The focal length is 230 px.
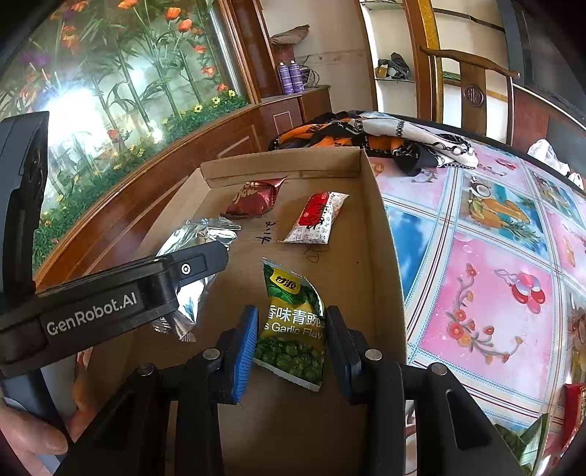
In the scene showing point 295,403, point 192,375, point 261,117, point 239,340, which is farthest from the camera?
point 261,117

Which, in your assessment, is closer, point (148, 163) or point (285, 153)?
point (285, 153)

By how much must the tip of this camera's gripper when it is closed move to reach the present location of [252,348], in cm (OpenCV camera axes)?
(-1.8, 0.8, -3.3)

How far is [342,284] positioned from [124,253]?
919 millimetres

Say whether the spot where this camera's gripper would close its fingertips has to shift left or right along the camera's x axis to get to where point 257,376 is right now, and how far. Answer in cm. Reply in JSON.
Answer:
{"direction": "left", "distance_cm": 2.0}

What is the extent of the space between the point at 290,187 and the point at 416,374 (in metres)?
0.217

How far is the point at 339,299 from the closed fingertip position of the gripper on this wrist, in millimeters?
36

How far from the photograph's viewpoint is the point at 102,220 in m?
0.621

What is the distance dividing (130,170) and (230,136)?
517 millimetres

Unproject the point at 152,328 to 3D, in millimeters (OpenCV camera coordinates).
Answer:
(-117, 65, 159)

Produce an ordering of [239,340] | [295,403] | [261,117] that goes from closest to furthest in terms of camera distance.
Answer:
[239,340] < [295,403] < [261,117]

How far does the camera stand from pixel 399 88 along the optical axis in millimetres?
927

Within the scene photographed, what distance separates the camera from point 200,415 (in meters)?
0.047

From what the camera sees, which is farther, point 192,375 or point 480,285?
point 480,285

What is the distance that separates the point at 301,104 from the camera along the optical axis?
3.653ft

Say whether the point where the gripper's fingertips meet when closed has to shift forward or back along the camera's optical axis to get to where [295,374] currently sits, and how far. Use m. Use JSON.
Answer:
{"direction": "back", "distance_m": 0.029}

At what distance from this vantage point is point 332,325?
0.324 ft

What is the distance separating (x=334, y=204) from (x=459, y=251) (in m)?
0.119

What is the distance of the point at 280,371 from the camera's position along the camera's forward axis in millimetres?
102

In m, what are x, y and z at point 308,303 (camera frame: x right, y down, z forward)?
(0.010, 0.026, 0.115)

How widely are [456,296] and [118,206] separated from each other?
37.96 inches

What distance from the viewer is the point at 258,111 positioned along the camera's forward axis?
1.056m

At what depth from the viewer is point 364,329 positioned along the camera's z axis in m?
0.127

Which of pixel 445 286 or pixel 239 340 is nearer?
pixel 239 340

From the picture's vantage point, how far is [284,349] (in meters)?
0.105

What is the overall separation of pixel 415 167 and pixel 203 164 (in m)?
0.263

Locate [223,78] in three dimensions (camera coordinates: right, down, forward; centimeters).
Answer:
(-34.7, -92.0, 88.7)
